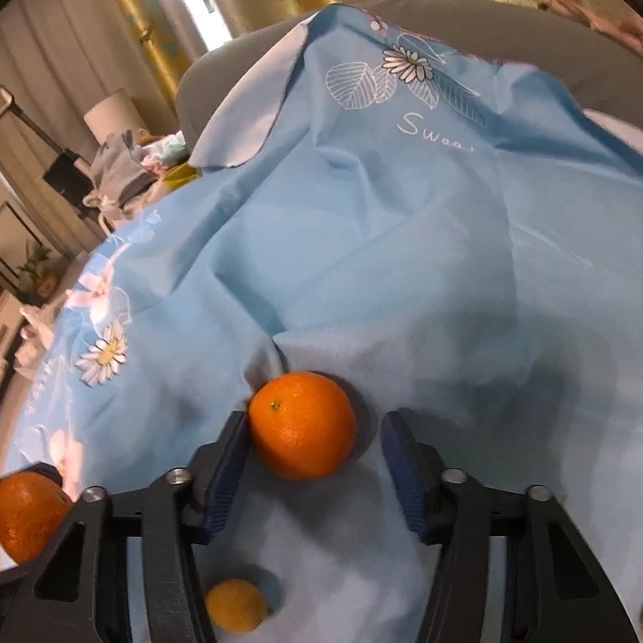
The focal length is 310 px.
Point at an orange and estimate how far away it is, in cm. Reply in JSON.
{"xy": [303, 427], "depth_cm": 10.3}
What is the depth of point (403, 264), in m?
0.135
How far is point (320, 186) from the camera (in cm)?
23.6
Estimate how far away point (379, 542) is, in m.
0.103
